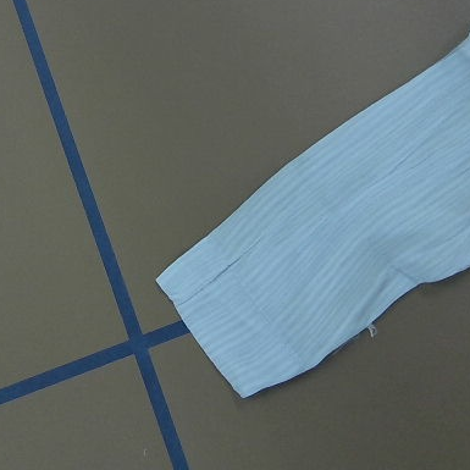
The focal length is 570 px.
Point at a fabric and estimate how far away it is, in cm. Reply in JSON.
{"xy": [435, 177], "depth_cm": 40.0}
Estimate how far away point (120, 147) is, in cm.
42.6
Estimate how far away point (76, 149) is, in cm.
42.8
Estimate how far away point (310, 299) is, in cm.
38.9
